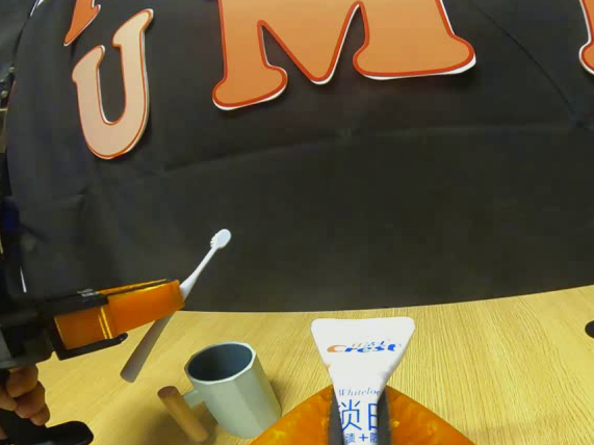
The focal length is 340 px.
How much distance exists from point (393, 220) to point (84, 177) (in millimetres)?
598

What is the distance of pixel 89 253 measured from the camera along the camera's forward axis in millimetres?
599

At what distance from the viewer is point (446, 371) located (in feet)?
1.013

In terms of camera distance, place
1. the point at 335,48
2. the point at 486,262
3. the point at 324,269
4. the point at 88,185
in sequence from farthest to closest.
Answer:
the point at 88,185, the point at 324,269, the point at 486,262, the point at 335,48

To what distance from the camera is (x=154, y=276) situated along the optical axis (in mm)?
625

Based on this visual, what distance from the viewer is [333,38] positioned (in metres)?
0.360

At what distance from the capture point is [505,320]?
0.363 meters

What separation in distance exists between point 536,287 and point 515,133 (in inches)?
10.29

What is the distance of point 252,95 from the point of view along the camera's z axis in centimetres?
42.6

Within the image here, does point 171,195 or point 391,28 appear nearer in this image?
point 391,28

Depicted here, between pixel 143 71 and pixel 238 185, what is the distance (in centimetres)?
30.1

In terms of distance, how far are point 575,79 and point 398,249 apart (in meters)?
0.363

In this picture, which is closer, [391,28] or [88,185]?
[391,28]

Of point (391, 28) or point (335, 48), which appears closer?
point (391, 28)

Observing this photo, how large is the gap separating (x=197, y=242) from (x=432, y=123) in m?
0.419

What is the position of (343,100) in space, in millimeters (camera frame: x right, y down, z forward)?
(53, -174, 389)

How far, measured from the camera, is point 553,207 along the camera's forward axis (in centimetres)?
34.1

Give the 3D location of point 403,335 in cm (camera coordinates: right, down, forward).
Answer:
(5.3, 6.5, 15.4)

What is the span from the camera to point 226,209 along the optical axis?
507 millimetres

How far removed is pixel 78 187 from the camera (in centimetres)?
57.4

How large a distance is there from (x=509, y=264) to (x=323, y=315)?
11.69 inches

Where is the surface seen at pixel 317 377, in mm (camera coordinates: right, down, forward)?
(19, 208, 355)

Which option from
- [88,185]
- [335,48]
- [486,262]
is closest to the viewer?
[335,48]
